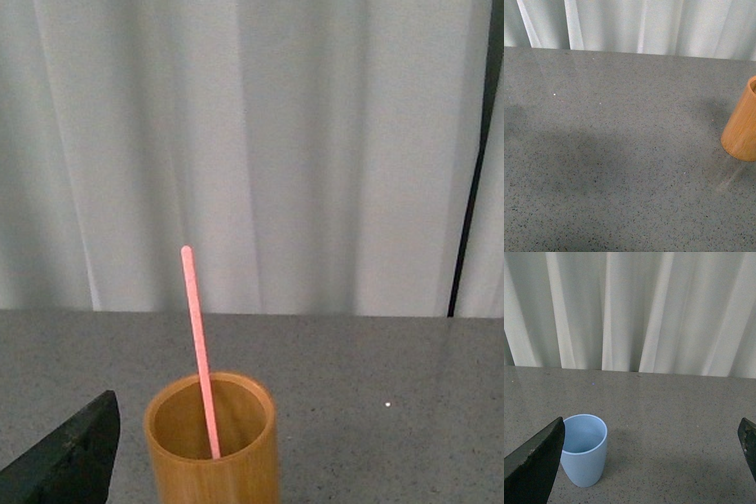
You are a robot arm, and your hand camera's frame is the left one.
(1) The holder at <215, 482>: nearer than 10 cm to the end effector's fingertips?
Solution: no
